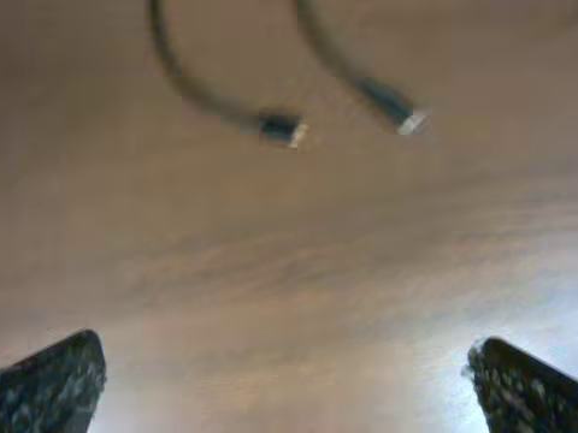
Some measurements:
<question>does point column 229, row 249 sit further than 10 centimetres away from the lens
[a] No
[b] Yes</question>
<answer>[b] Yes</answer>
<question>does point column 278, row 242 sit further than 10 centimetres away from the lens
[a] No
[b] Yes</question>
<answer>[b] Yes</answer>
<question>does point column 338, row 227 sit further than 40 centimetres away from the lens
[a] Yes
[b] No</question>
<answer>[b] No</answer>
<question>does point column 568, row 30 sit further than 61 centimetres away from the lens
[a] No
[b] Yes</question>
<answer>[a] No</answer>
